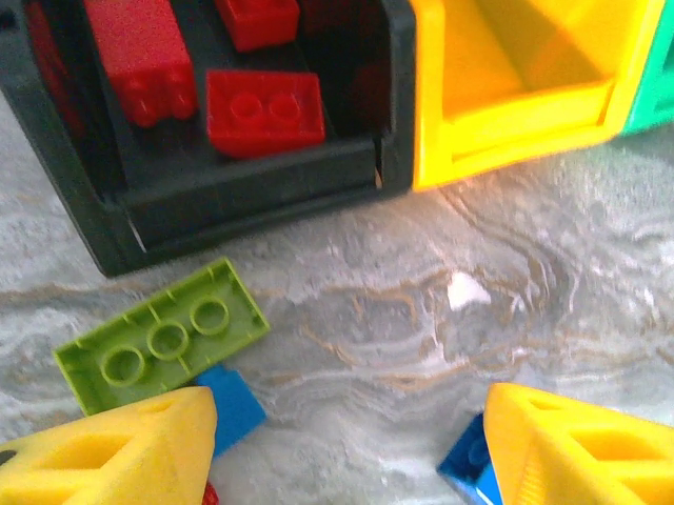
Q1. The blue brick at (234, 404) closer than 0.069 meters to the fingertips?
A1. Yes.

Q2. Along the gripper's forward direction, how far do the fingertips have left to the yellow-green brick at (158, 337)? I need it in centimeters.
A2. In the gripper's forward direction, the gap from the tips to the yellow-green brick at (158, 337) measures 4.8 centimeters.

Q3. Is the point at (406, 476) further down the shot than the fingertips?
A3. Yes.

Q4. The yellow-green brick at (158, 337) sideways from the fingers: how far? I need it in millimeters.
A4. To be in line with the yellow-green brick at (158, 337), the fingertips should slide 66 millimeters to the left.

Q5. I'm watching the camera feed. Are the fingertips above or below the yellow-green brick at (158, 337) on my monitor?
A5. The fingertips appear below the yellow-green brick at (158, 337) in the image.

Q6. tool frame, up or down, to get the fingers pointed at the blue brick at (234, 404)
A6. For pointing at the blue brick at (234, 404), the required vertical shift in the gripper frame is down.

